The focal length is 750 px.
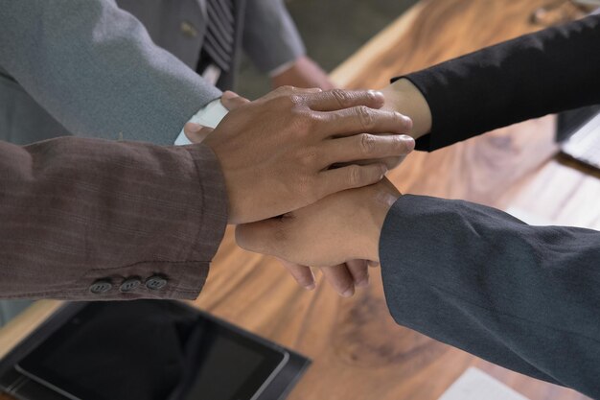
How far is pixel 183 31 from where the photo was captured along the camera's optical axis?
4.30 ft

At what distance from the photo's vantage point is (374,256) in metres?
0.88

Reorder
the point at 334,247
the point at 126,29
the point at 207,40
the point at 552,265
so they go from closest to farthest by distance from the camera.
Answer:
the point at 552,265 → the point at 334,247 → the point at 126,29 → the point at 207,40

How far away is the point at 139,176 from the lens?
0.77 metres

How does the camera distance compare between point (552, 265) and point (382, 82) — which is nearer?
point (552, 265)

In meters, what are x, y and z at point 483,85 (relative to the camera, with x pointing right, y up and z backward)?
(0.26, 0.16, -1.05)

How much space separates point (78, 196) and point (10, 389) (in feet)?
0.89

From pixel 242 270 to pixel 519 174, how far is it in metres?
0.47

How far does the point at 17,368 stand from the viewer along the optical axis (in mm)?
866

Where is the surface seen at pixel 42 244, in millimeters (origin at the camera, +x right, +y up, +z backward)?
(-245, -42, -712)

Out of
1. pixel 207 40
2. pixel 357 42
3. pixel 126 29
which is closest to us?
pixel 126 29

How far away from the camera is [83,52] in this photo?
1.06m

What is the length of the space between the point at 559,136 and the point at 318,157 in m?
0.52

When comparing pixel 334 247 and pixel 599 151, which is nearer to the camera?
pixel 334 247

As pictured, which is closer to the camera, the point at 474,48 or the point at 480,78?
the point at 480,78

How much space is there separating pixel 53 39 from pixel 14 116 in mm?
217

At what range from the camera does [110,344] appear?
0.88 m

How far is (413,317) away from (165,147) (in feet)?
1.05

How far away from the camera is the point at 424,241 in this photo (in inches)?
30.1

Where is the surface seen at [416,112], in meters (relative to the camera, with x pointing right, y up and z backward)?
(0.16, 0.12, -1.04)

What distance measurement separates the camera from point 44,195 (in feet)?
2.34

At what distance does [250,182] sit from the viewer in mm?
839

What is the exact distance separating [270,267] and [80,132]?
0.35 metres
